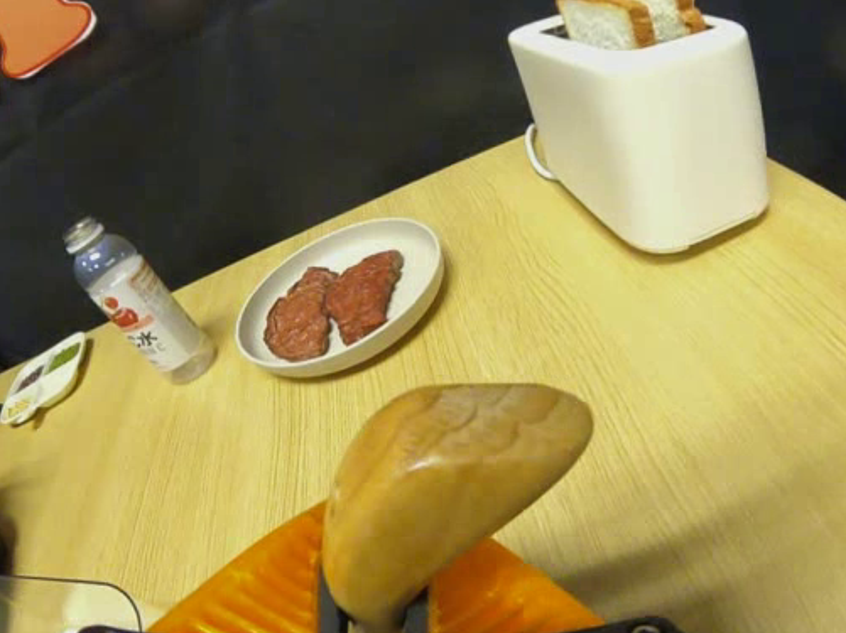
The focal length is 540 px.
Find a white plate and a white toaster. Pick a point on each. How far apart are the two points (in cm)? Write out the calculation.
White plate: at (335, 250), depth ≈ 55.9 cm
White toaster: at (650, 124), depth ≈ 28.4 cm
Offset in the image plane ≈ 21.8 cm
Depth offset = 55.9 - 28.4 = 27.5 cm
Straight-line distance = √(offset in the image plane² + depth offset²) = √(21.8² + 27.5²) = 35.1 cm
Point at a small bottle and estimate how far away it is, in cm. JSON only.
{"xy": [117, 275], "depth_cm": 45.2}
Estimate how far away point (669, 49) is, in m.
0.260
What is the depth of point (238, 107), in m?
0.633
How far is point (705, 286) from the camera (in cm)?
31.3
